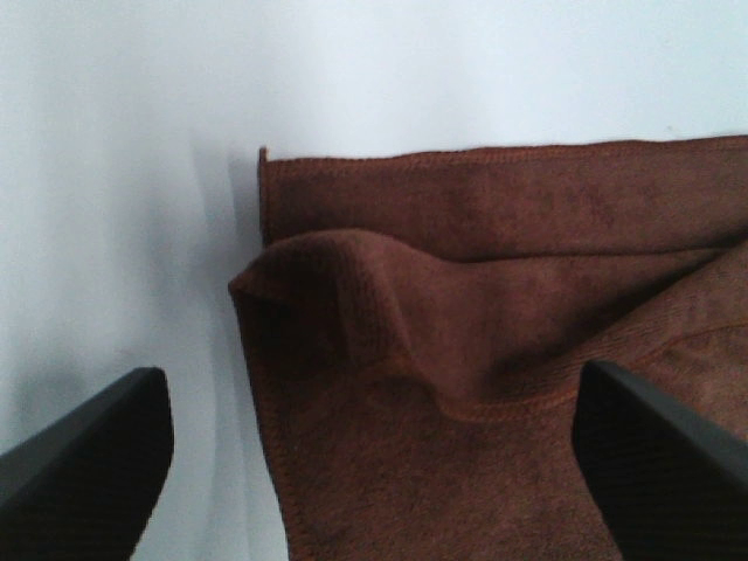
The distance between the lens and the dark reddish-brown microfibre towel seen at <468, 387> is 18 centimeters.
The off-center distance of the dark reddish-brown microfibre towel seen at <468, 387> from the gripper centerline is 3 centimeters right.
